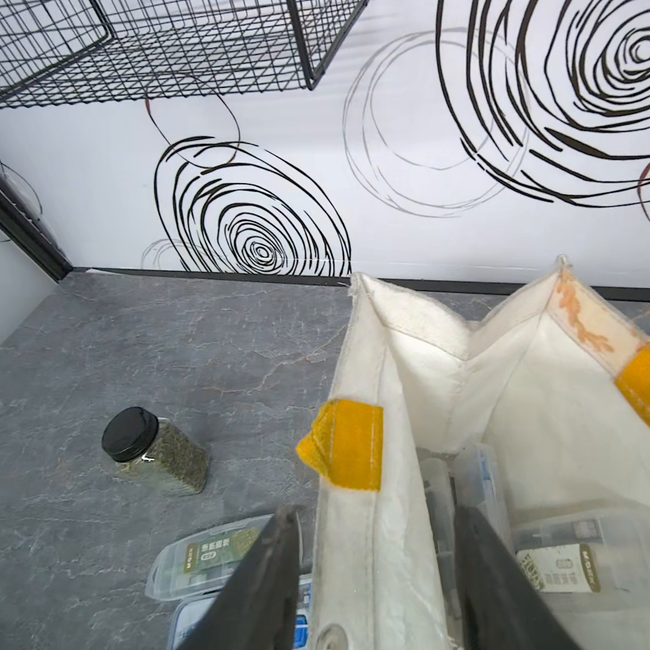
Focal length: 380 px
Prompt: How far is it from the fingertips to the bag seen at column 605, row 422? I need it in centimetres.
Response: ~18.7 centimetres

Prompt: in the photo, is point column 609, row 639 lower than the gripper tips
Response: yes

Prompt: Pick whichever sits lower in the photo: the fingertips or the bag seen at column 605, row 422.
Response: the fingertips

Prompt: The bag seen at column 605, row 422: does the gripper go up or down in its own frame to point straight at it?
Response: down

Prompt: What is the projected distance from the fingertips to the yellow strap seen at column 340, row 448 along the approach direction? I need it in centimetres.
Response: ~7.2 centimetres

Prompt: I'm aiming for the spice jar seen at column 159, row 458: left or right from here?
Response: left

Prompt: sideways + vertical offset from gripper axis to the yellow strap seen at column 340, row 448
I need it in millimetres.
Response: left 18 millimetres and down 49 millimetres

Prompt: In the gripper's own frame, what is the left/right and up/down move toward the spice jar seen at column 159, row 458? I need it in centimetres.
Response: left 19.5 centimetres and down 17.3 centimetres

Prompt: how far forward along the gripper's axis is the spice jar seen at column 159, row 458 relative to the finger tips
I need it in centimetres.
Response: ~18.2 centimetres

